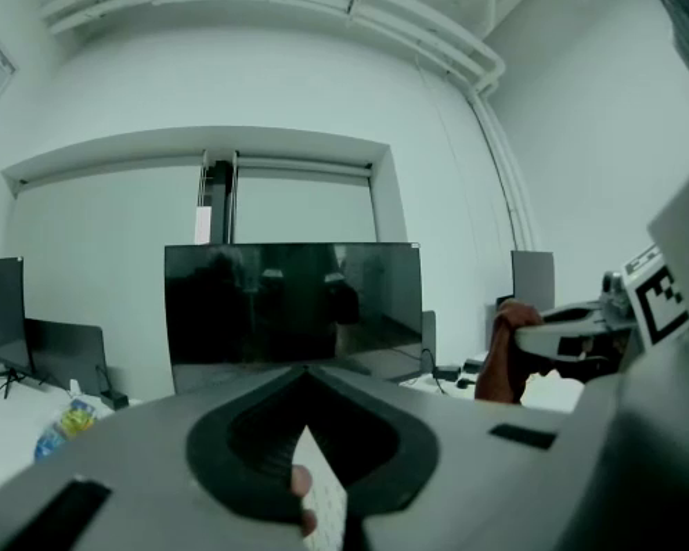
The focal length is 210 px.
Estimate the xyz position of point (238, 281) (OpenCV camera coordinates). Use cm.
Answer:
(-21.6, 1.5, 39.3)

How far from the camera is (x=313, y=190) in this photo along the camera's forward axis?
3.173 feet

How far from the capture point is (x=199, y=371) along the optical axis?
35.5cm

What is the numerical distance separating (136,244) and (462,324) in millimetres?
1554

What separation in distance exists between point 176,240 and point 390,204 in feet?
3.182

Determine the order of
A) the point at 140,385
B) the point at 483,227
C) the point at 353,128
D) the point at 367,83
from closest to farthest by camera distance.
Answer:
1. the point at 140,385
2. the point at 353,128
3. the point at 367,83
4. the point at 483,227

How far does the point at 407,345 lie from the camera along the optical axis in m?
0.535

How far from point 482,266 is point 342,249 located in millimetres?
1048

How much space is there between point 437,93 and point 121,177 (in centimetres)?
214.1

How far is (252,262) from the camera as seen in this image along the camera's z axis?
405mm

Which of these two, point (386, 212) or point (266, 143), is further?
point (386, 212)

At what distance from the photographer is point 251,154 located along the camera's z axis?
2.697 ft

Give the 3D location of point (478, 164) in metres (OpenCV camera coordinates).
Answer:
(0.987, -0.774, 1.298)

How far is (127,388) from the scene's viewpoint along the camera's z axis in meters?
0.517

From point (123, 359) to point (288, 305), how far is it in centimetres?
80.7

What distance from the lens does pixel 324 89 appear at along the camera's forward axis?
0.833 m

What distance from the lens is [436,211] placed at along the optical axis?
101.1cm

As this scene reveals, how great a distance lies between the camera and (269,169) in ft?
2.899

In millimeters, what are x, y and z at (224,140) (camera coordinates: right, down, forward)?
(-495, -583, 694)

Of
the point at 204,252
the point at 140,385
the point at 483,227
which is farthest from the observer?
the point at 483,227

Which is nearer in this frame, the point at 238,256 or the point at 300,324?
the point at 238,256

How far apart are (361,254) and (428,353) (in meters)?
0.510

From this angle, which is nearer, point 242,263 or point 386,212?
point 242,263
